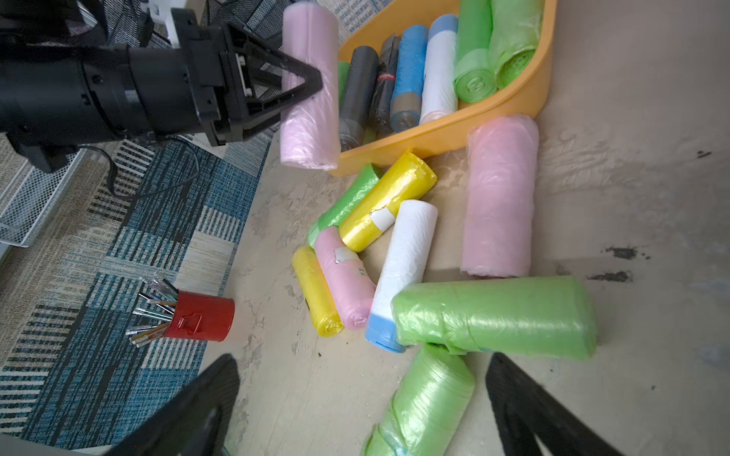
(1) how far do the fingers have to go forward to get to the white roll at (407, 252)
Measure in centimeters. Tell me briefly.
Solution: About 16.6cm, forward only.
(2) What distance is the green roll at (493, 311) from the robot's fingertips? Measure in centimeters. Tell me briefly.
Solution: 13.2cm from the fingertips.
(3) Is the gripper to the left of the white roll at (407, 252) in the image? Yes or no?
Solution: Yes.
